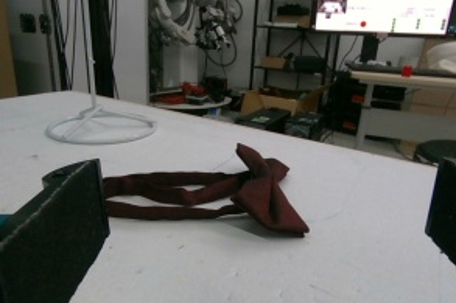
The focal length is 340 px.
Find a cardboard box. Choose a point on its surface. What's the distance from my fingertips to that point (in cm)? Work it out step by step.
Where the fingertips would meet: at (257, 177), depth ≈ 11.2 cm
Cardboard box: at (298, 100), depth ≈ 258.9 cm
Forward = object depth - fingertip depth = 258.9 - 11.2 = 247.7 cm
Right of the fingertips ≈ 50.9 cm
Down from the fingertips ≈ -44.8 cm
Total distance = √(forward² + right² + down²) = √(247.7² + 50.9² + (-44.8)²) = 256.8 cm
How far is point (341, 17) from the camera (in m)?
1.61
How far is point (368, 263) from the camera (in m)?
0.21
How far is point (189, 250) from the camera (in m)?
0.22
